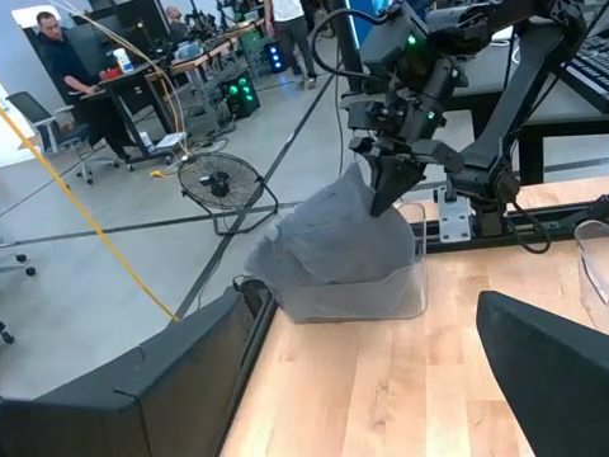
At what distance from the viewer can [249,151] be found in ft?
13.43

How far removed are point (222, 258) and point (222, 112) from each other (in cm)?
305.3

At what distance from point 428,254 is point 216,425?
67.0 centimetres

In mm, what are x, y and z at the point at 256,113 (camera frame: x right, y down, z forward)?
(-593, -1441, 5192)

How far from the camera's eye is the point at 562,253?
2.019 ft

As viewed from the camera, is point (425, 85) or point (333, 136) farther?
point (333, 136)

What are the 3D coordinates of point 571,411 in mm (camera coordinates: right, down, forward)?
(47, 32, 70)

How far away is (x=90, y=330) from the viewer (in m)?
2.44

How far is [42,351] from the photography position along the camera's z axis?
7.899 feet

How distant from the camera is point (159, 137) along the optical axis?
4.96m

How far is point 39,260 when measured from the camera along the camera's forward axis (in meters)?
3.50

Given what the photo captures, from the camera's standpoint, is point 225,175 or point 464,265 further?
point 225,175

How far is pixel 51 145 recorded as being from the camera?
4571 millimetres

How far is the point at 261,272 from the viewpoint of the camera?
0.60 meters

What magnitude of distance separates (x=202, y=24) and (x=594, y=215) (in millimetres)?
5536

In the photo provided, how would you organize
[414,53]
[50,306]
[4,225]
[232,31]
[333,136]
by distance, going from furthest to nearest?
[232,31] > [4,225] > [333,136] > [50,306] > [414,53]

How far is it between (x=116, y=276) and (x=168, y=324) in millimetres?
873
